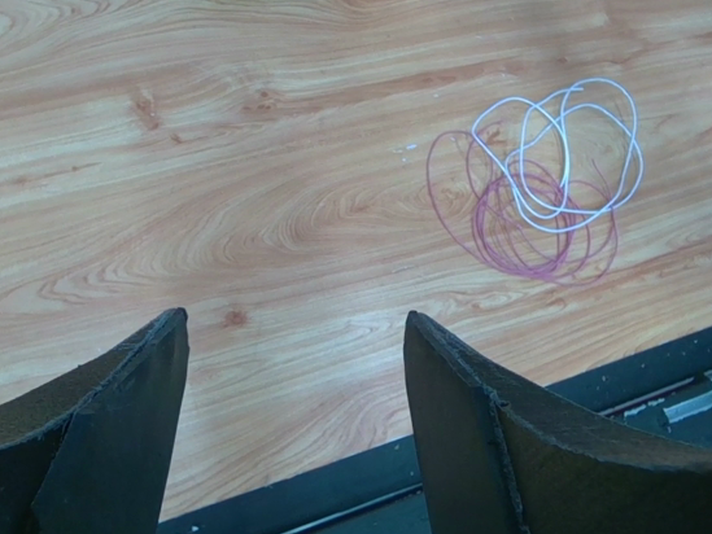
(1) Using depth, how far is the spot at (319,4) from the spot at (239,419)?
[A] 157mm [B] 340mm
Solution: B
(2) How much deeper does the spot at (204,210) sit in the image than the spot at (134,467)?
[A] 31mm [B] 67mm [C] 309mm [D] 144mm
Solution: C
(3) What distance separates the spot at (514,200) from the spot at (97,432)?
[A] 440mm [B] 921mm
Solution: A
